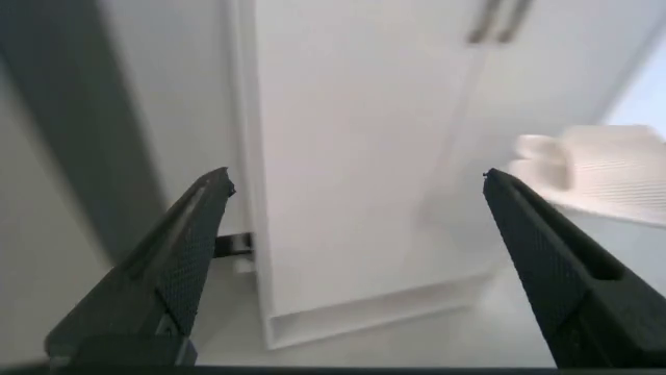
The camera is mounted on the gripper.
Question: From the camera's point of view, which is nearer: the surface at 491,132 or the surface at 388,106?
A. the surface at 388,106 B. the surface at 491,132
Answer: A

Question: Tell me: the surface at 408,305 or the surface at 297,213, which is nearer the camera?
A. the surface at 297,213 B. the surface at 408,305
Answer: A

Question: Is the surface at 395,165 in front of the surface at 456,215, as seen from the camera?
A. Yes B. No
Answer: A

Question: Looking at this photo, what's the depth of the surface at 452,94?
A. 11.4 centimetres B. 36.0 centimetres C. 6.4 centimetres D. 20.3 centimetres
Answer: B

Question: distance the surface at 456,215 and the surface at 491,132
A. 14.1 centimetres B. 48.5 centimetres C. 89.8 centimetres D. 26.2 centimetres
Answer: A

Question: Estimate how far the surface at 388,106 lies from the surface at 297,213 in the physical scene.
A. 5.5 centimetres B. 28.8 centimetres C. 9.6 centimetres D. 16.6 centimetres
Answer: D

